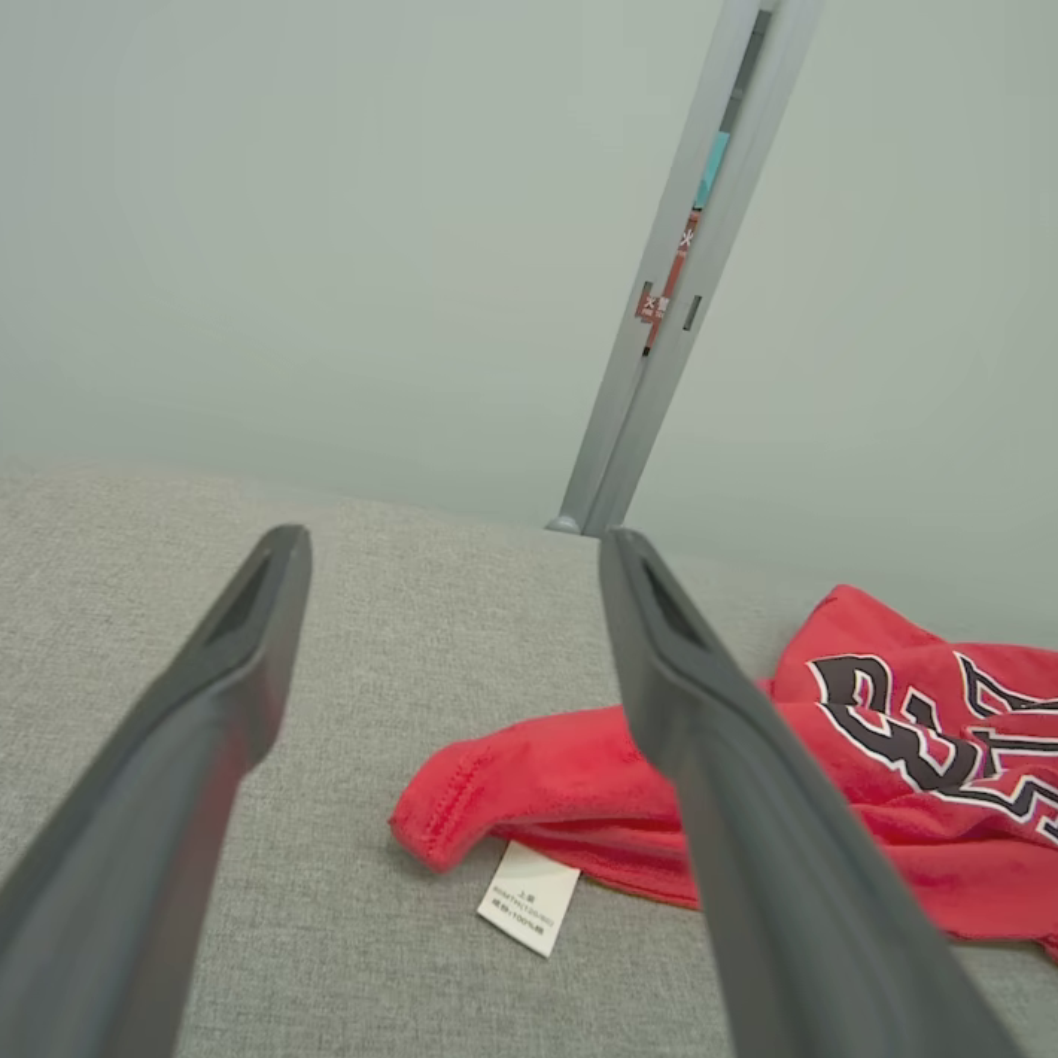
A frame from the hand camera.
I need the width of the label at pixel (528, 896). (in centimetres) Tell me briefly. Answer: For the label at pixel (528, 896), the width is 2.5 cm.
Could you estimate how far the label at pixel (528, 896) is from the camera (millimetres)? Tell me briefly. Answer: From the lens, the label at pixel (528, 896) is about 236 mm away.
